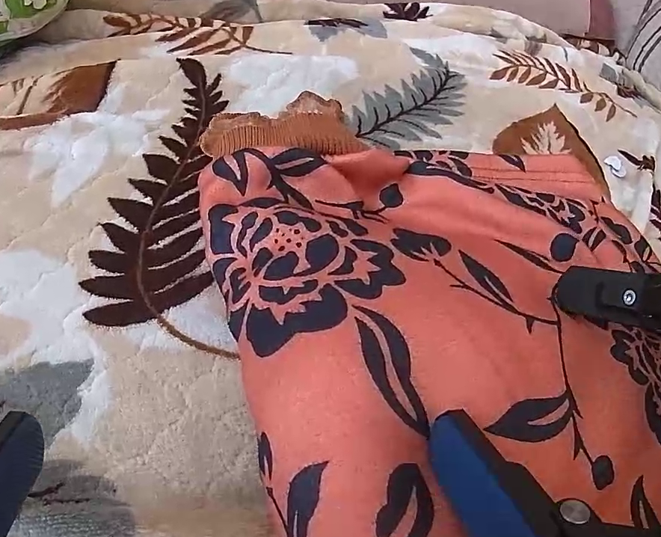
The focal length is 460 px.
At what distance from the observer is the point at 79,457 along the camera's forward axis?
0.130 meters

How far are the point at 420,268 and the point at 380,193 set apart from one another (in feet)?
0.224

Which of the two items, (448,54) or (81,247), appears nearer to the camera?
(81,247)

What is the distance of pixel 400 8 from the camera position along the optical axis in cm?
46.7

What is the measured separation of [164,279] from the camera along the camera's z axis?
0.189m

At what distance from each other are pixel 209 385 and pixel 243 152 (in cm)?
9.3

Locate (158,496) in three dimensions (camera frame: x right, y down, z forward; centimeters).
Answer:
(-5.3, 7.5, 12.9)

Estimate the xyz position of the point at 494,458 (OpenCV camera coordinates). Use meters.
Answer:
(0.038, 0.040, 0.090)

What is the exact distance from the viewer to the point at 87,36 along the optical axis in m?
0.353

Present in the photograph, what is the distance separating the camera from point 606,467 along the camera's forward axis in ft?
0.376

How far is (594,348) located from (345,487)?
109 mm

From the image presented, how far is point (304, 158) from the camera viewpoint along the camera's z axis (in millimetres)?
184

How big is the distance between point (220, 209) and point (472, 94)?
29.2 centimetres

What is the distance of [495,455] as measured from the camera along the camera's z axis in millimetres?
91

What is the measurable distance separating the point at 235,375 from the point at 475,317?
90mm

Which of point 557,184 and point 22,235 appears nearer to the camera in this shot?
point 22,235

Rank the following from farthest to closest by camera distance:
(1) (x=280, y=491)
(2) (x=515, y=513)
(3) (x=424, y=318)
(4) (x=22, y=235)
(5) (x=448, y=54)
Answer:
(5) (x=448, y=54) → (4) (x=22, y=235) → (3) (x=424, y=318) → (1) (x=280, y=491) → (2) (x=515, y=513)

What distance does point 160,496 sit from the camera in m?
0.129

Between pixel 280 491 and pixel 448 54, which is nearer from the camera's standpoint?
pixel 280 491

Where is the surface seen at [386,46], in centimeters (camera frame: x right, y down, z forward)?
(6.2, -20.8, 39.7)

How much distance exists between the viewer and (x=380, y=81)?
0.348 m

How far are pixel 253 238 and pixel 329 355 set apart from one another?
0.180ft

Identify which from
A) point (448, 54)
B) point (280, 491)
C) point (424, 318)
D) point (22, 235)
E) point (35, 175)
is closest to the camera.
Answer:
point (280, 491)
